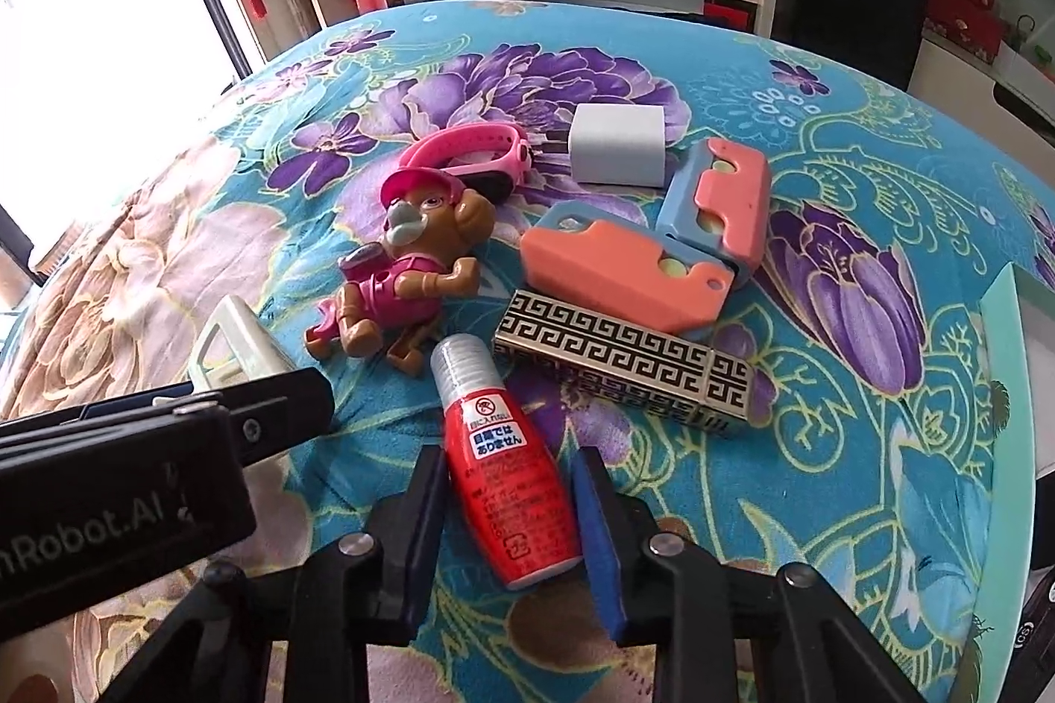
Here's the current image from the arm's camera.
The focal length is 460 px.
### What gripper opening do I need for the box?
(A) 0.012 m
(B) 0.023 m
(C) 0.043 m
B

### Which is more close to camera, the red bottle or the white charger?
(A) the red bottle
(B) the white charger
A

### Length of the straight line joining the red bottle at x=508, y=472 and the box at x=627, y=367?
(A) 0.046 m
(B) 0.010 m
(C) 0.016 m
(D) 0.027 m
A

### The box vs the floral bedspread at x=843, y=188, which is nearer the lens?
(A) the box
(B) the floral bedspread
A

